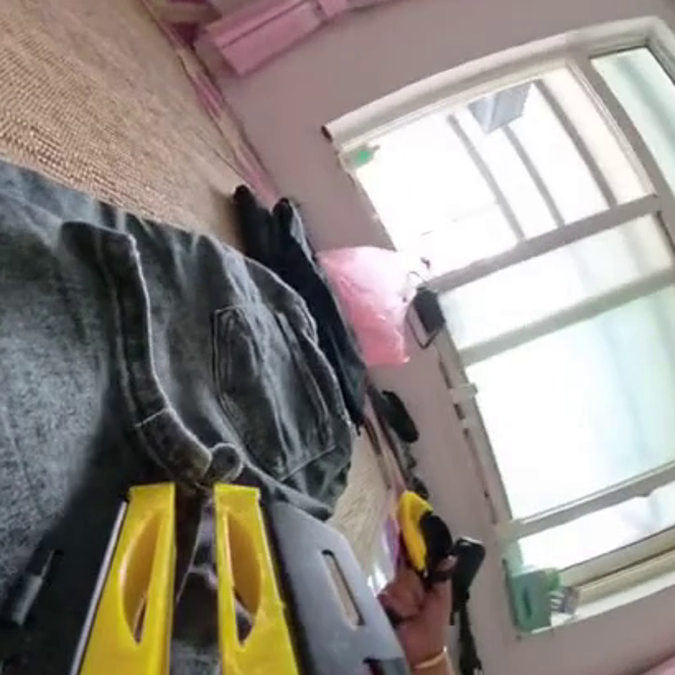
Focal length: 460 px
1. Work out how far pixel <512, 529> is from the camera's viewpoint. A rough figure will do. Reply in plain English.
The camera is separated from pixel <512, 529> by 156 centimeters.
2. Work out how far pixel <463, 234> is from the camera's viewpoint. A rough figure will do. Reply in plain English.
The camera is separated from pixel <463, 234> by 172 centimeters.
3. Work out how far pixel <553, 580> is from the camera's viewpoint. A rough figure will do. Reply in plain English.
The camera is separated from pixel <553, 580> by 144 centimeters.
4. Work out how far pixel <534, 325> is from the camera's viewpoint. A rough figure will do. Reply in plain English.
The camera is separated from pixel <534, 325> by 166 centimeters.
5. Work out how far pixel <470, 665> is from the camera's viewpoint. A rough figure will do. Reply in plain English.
The camera is separated from pixel <470, 665> by 132 centimeters.
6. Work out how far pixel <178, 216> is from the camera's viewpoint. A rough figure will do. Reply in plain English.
The camera is separated from pixel <178, 216> by 43 centimeters.
